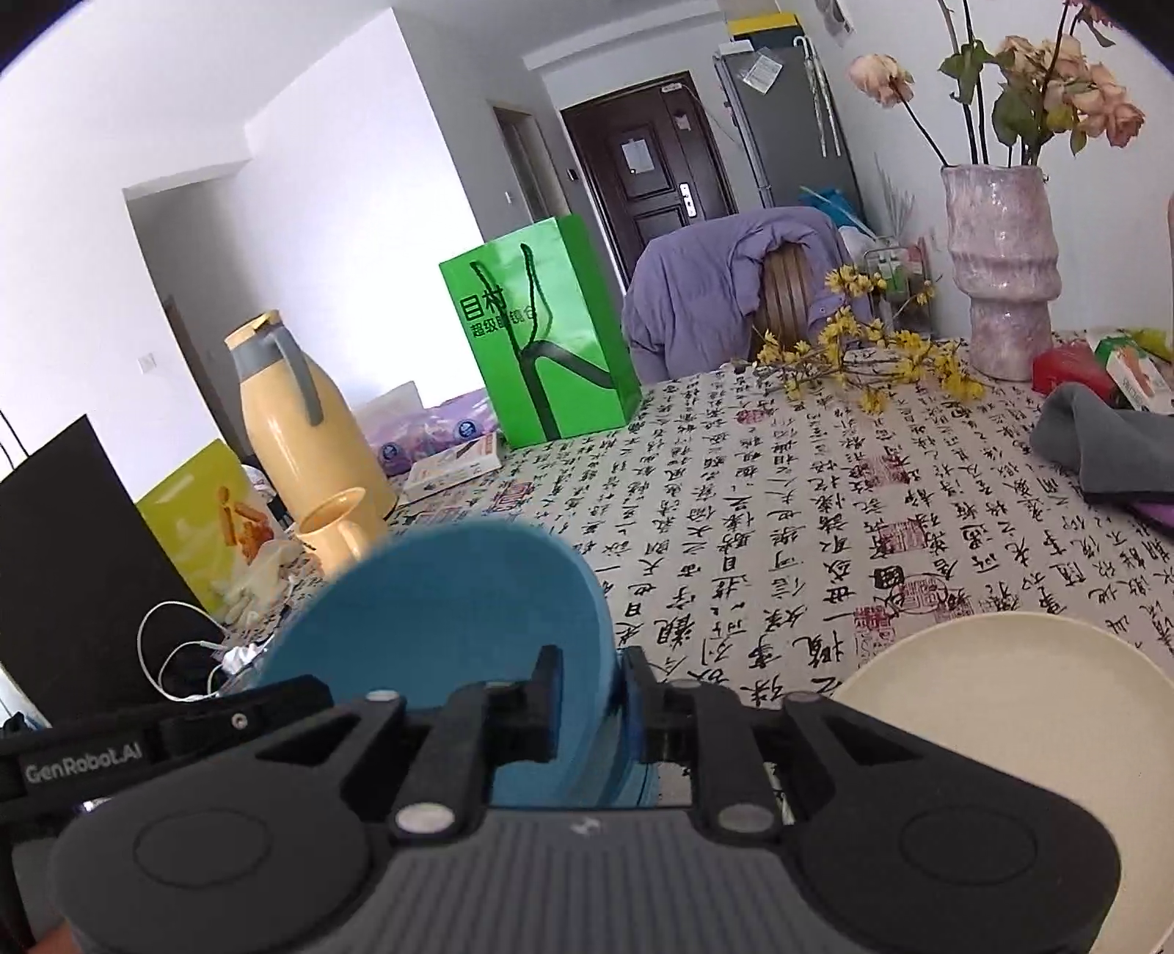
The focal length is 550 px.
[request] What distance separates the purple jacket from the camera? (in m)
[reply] The purple jacket sits about 1.129 meters away.
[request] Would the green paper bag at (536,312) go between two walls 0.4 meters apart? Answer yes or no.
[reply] yes
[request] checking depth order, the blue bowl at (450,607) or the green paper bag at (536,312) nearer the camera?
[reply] The blue bowl is closer to the camera.
